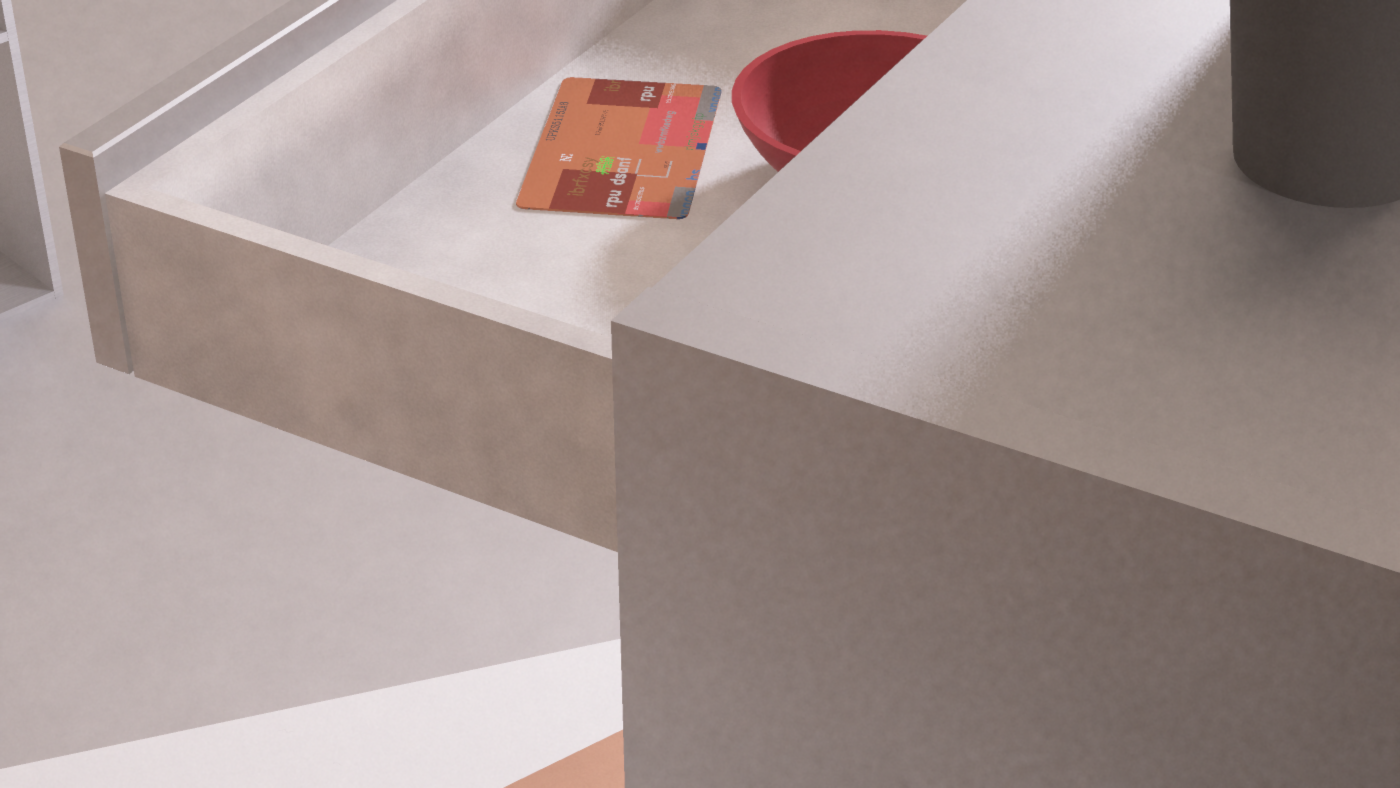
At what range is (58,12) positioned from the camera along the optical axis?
3.311m

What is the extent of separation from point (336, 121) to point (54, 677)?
1.593 meters

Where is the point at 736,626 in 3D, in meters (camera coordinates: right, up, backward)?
(0.009, -0.055, -0.591)

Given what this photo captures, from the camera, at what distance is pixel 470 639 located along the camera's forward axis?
2.268 meters

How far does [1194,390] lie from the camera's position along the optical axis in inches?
21.21

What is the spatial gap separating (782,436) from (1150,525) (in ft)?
0.282

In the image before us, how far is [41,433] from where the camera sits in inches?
99.68

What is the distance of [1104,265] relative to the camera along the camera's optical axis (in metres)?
0.580

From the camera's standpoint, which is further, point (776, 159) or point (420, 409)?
point (776, 159)

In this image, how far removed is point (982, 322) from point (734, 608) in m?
0.091

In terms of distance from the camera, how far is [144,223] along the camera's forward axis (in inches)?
26.33

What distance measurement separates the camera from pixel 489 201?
2.551 ft

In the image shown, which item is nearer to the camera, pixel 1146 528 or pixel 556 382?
pixel 1146 528

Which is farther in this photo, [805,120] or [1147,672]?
[805,120]

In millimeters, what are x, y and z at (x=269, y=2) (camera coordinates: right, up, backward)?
(-573, 521, -3332)

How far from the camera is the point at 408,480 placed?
8.085 ft

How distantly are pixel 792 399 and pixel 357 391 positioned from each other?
15.9cm
